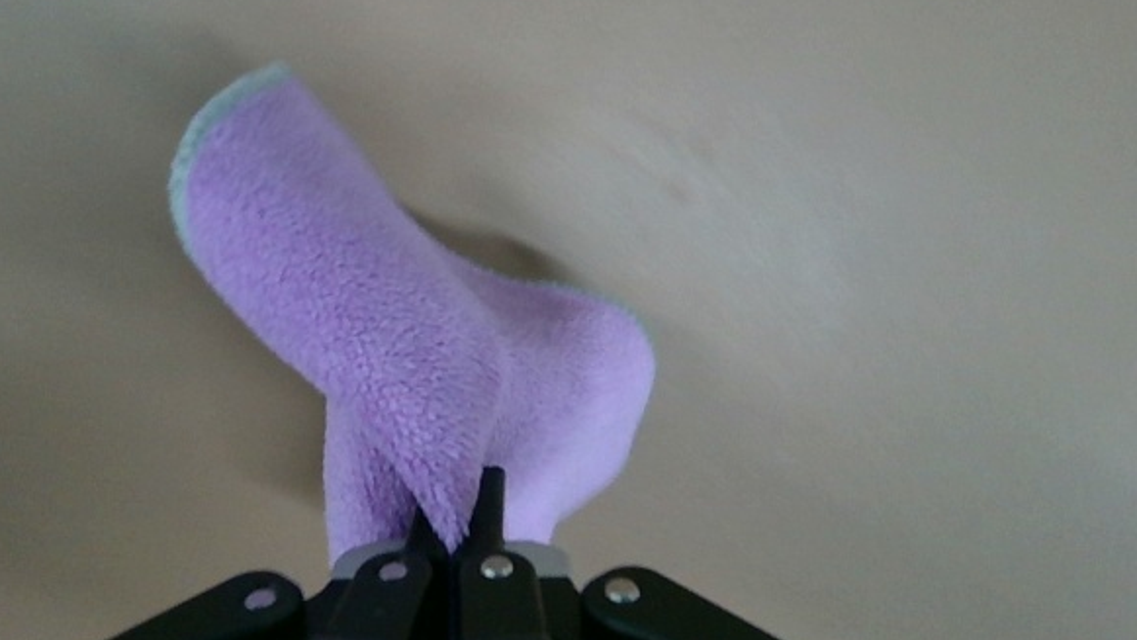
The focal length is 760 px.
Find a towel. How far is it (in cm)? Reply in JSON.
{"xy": [453, 366], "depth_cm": 16.4}
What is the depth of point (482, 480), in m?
0.151
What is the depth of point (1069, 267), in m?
0.324
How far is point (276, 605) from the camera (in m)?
0.107
